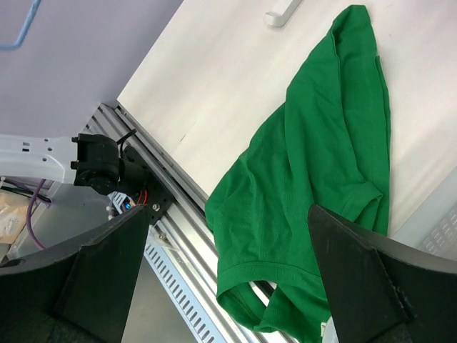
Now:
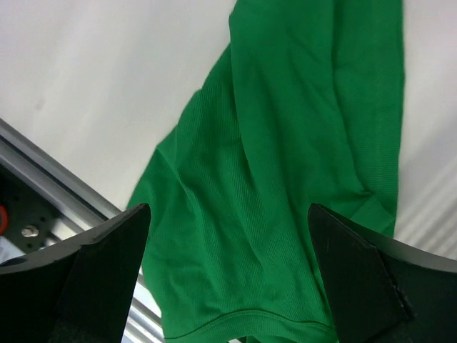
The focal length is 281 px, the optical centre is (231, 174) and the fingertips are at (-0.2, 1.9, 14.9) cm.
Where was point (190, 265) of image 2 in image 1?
[243, 223]
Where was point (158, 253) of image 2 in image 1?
[226, 212]
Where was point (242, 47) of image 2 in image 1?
[291, 99]
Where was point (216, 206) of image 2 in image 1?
[266, 188]
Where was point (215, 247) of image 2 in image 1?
[261, 213]
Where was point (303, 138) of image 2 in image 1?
[323, 146]
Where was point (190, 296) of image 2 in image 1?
[239, 241]
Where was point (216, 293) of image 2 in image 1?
[256, 242]
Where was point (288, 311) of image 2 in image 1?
[305, 263]
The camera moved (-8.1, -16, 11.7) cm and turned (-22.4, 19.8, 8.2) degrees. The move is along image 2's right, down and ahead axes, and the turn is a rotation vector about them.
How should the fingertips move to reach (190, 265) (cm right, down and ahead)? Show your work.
In image 1: (243, 223)
Lens distortion: small
Corrected for the turn = (243, 223) rotated by (22.4, -19.8, -8.2) degrees = (141, 116)
Parallax in y = 116 − 265 = -149 px
Pixels from centre = 116 − 174 = -58 px
Depth = (focal length × move down − pixels from centre × move ahead) ÷ parallax = (281 × (-16) − (-58) × 11.7) ÷ (-149) = (-4496 − (-678.6)) ÷ (-149) = -3817.4 ÷ (-149) = 25.6 cm
Right of the camera = (x − centre x) × depth ÷ focal length = (190 − 231) × 25.6 ÷ 281 = -3.7 cm
Down from the camera = (y − centre y) × depth ÷ focal length = (265 − 174) × 25.6 ÷ 281 = 8.3 cm
From the fingertips = (right, down, depth) − fingertips = (-3.7, 8.3, 25.6) − (-0.2, 1.9, 14.9) = (-3.5, 6.4, 10.7) cm
Between the fingers? no
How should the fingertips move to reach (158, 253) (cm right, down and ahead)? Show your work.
In image 1: (226, 212)
Lens distortion: small
Corrected for the turn = (226, 212) rotated by (22.4, -19.8, -8.2) degrees = (119, 106)
Parallax in y = 106 − 253 = -147 px
Pixels from centre = 106 − 174 = -68 px
Depth = (focal length × move down − pixels from centre × move ahead) ÷ parallax = (281 × (-16) − (-68) × 11.7) ÷ (-147) = (-4496 − (-795.6)) ÷ (-147) = -3700.4 ÷ (-147) = 25.2 cm
Right of the camera = (x − centre x) × depth ÷ focal length = (158 − 231) × 25.2 ÷ 281 = -6.5 cm
Down from the camera = (y − centre y) × depth ÷ focal length = (253 − 174) × 25.2 ÷ 281 = 7.1 cm
From the fingertips = (right, down, depth) − fingertips = (-6.5, 7.1, 25.2) − (-0.2, 1.9, 14.9) = (-6.3, 5.2, 10.3) cm
Between the fingers? no
